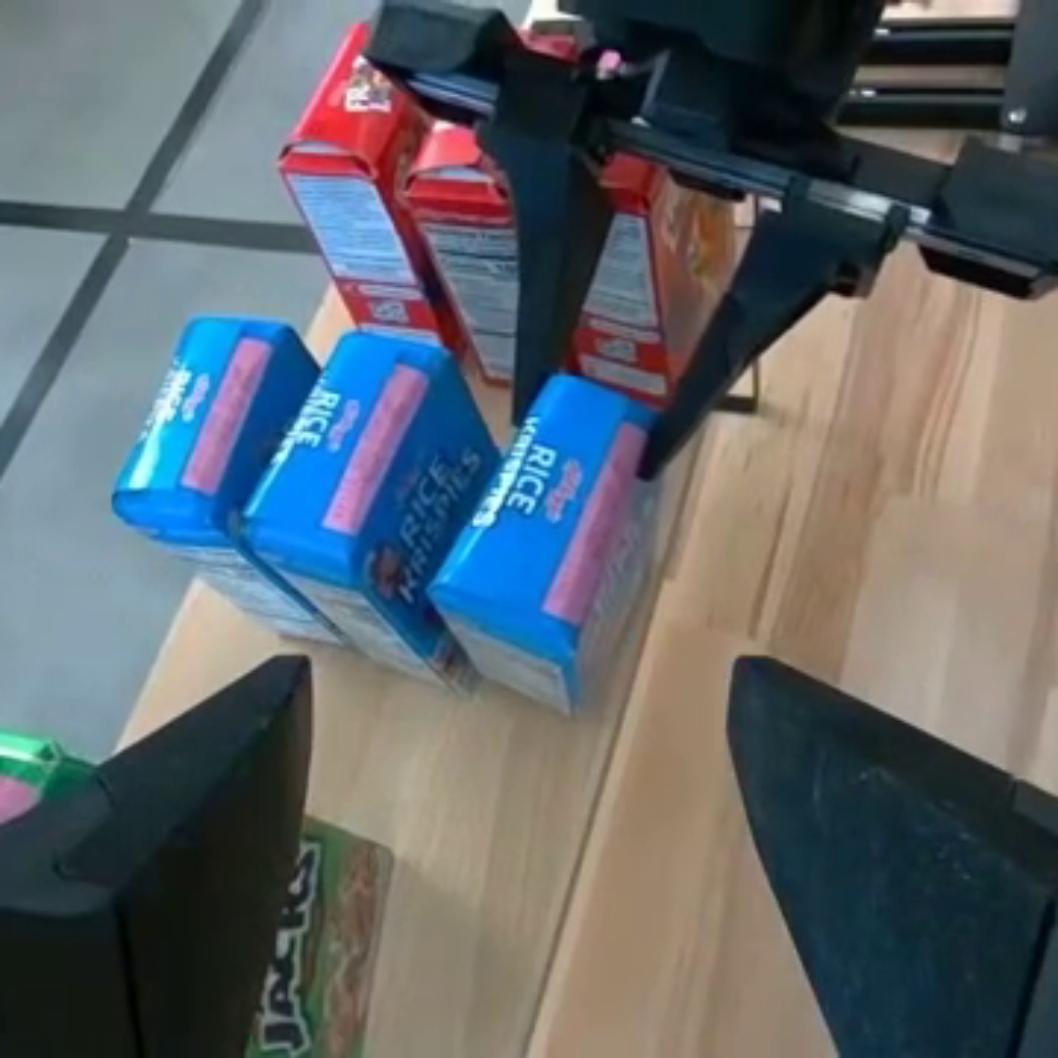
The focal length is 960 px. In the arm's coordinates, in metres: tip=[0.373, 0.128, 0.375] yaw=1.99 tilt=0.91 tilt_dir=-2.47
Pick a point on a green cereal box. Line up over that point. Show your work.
Green cereal box: at (312, 1003)
Spot straight below the gripper: (734, 979)
Error right in the picture: about -0.114 m
Error up in the picture: about -0.018 m
Picture right, in the arm's axes = (cos(yaw), sin(yaw)) = (cos(1.99), sin(1.99)) = (-0.407, 0.913)
Picture up, in the arm's axes = (-sin(yaw), cos(yaw)) = (-0.913, -0.407)
Move = error right * picture right + error up * picture up = -0.114 * (-0.407, 0.913) + (-0.018) * (-0.913, -0.407) = (0.063, -0.097) m
Goal = tip + move = (0.373, 0.128) + (0.063, -0.097) = (0.436, 0.031) m
Distance to move = sqrt(0.063^2 + (-0.097)^2) = 0.116 m
Already lined up (within 0.02 m)? 0.116 >= 0.02, so no
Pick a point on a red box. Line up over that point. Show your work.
Red box: at (665, 263)
Spot straight below the gripper: (734, 979)
Error right in the picture: about 0.021 m (measured parallel to the ground, though from here the point appears left of the landing spot)
Error up in the picture: about 0.203 m
Picture right, in the arm's axes = (cos(yaw), sin(yaw)) = (cos(1.99), sin(1.99)) = (-0.407, 0.913)
Picture up, in the arm's axes = (-sin(yaw), cos(yaw)) = (-0.913, -0.407)
Move = error right * picture right + error up * picture up = 0.021 * (-0.407, 0.913) + 0.203 * (-0.913, -0.407) = (-0.194, -0.063) m
Goal = tip + move = (0.373, 0.128) + (-0.194, -0.063) = (0.179, 0.065) m
Distance to move = sqrt((-0.194)^2 + (-0.063)^2) = 0.204 m
Already lined up (within 0.02 m)? 0.204 >= 0.02, so no
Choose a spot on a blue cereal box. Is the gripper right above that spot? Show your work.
Blue cereal box: at (242, 377)
Spot straight below the gripper: (734, 979)
Error right in the picture: about -0.109 m
Error up in the picture: about 0.153 m
Picture right, in the arm's axes = (cos(yaw), sin(yaw)) = (cos(1.99), sin(1.99)) = (-0.407, 0.913)
Picture up, in the arm's axes = (-sin(yaw), cos(yaw)) = (-0.913, -0.407)
Move = error right * picture right + error up * picture up = -0.109 * (-0.407, 0.913) + 0.153 * (-0.913, -0.407) = (-0.095, -0.162) m
Goal = tip + move = (0.373, 0.128) + (-0.095, -0.162) = (0.278, -0.034) m
Distance to move = sqrt((-0.095)^2 + (-0.162)^2) = 0.188 m
Lined up (within 0.02 m)? 0.188 >= 0.02, so no
